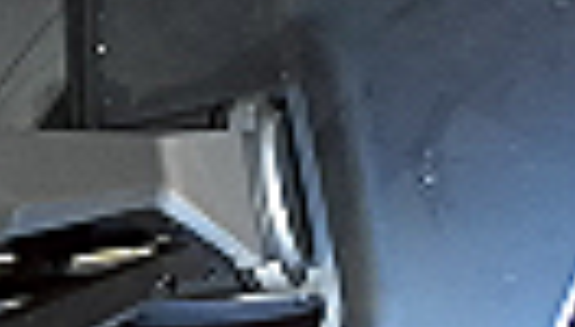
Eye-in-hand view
From the lens, the spot at <42, 166> is about 16.6 centimeters away.
The spot at <68, 166> appears at a camera distance of 18.0 centimeters.
The photo places the spot at <552, 192> at a depth of 37.1 centimeters.
The spot at <277, 120> lies at roughly 35.3 centimeters from the camera.
The estimated depth of the spot at <68, 114> from the camera is 45.4 centimeters.
